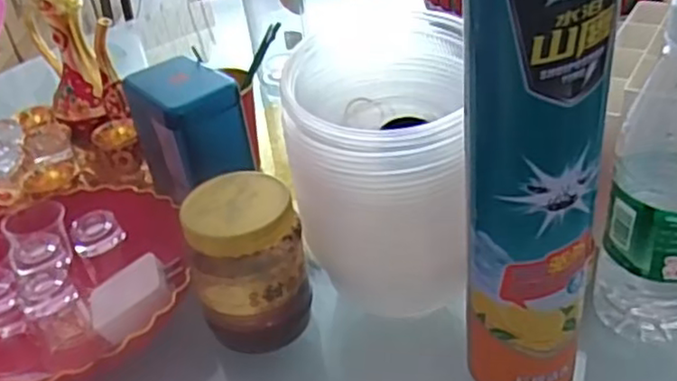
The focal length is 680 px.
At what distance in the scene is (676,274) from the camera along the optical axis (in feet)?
1.287

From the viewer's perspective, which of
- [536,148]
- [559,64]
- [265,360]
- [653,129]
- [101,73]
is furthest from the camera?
[101,73]

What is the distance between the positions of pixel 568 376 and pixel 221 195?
235 millimetres

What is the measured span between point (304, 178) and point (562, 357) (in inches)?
7.16

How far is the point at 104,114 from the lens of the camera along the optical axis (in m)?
0.659

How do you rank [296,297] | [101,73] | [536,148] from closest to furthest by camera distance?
[536,148], [296,297], [101,73]

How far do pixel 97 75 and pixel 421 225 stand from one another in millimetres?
393

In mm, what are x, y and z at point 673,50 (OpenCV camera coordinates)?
(169, -71, 346)

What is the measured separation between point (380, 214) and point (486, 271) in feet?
0.264

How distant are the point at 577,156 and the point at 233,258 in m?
0.208

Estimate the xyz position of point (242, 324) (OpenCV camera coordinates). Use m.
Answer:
(-0.062, 0.086, 0.439)

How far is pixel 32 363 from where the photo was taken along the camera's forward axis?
479 mm

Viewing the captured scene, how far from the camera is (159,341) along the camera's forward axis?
0.479 m

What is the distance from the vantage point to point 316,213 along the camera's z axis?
0.428 m

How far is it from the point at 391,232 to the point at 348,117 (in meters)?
0.093

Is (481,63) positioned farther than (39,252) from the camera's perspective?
No

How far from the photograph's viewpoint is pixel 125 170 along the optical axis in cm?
64.3

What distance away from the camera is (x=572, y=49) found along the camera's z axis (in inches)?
10.82

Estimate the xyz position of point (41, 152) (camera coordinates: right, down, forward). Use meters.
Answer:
(-0.266, -0.034, 0.612)

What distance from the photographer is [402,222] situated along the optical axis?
0.412m

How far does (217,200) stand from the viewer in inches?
16.96

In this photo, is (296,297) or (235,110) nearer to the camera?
(296,297)

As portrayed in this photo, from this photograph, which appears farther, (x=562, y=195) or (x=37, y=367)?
(x=37, y=367)
